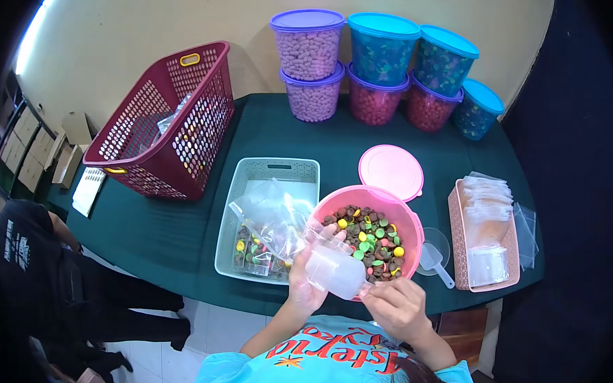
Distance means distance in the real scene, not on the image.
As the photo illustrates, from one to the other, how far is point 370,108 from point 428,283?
0.55m

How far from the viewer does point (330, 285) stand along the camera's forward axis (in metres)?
0.25

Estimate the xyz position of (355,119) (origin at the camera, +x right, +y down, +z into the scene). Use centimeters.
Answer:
(17.1, -25.3, 70.4)

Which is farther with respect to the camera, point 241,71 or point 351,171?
point 241,71

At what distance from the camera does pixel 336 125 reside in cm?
70.5

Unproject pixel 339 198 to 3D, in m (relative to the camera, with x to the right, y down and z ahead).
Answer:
(0.073, 0.016, 0.469)

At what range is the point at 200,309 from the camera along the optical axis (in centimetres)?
111.4

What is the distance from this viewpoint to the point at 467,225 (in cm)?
42.8

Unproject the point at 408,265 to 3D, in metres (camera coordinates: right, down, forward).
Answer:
(0.192, 0.142, 0.354)

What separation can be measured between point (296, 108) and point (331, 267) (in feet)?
1.89

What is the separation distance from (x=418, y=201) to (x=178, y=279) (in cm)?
72.8

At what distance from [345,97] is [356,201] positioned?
0.45 metres

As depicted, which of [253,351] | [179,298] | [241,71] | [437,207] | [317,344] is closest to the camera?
[317,344]

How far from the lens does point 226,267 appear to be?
1.556ft

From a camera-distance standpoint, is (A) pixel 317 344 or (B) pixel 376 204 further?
(B) pixel 376 204

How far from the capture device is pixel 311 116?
2.277 ft

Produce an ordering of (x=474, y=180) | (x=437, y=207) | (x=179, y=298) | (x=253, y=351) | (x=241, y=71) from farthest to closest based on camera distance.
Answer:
(x=179, y=298)
(x=241, y=71)
(x=437, y=207)
(x=474, y=180)
(x=253, y=351)

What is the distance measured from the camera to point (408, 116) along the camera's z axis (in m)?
0.68

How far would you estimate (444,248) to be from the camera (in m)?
0.47

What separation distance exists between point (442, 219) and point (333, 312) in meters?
0.39

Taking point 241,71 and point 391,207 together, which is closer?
point 391,207

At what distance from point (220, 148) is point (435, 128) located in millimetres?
791

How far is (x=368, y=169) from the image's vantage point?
605 mm
